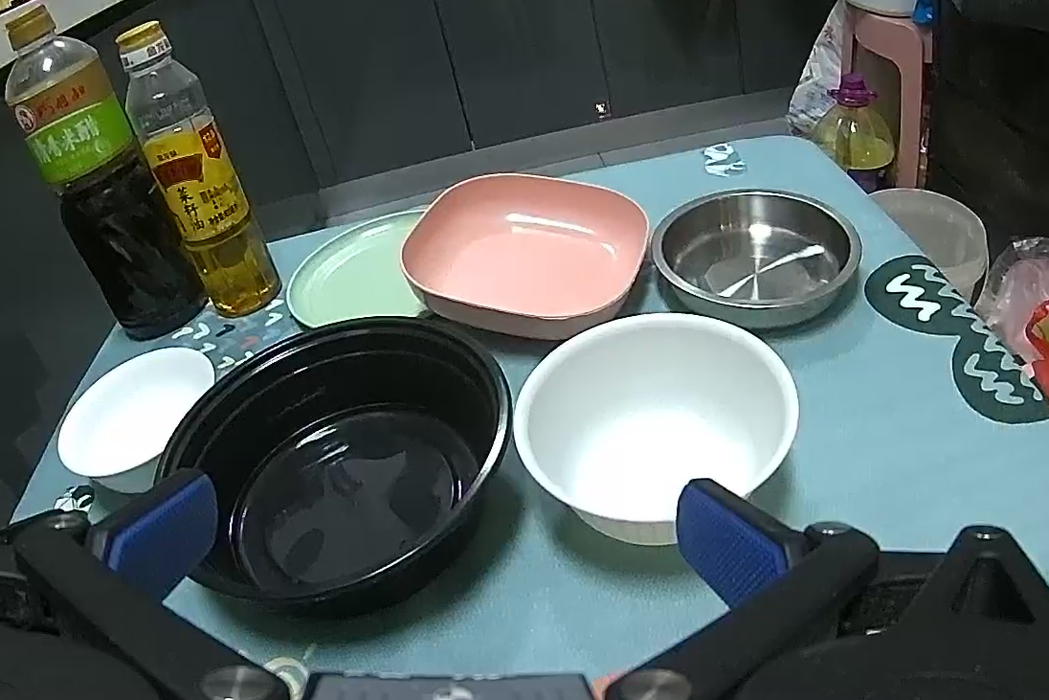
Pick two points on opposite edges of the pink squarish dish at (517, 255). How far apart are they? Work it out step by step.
Actual span ≈ 13.1 cm
Opposite edges: (411, 232), (636, 276)
Apparent span = √((636 - 411)² + (276 - 232)²) = 229 px
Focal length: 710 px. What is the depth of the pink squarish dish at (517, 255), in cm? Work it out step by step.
Depth = focal length × actual span / apparent span = 710 × 13.1 / 229 = 40.6 cm
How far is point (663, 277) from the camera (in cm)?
36.2
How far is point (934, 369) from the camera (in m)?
0.280
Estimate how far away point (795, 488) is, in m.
0.258
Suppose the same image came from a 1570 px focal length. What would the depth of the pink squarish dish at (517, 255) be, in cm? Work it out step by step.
Depth = focal length × actual span / apparent span = 1570 × 13.1 / 229 = 89.8 cm
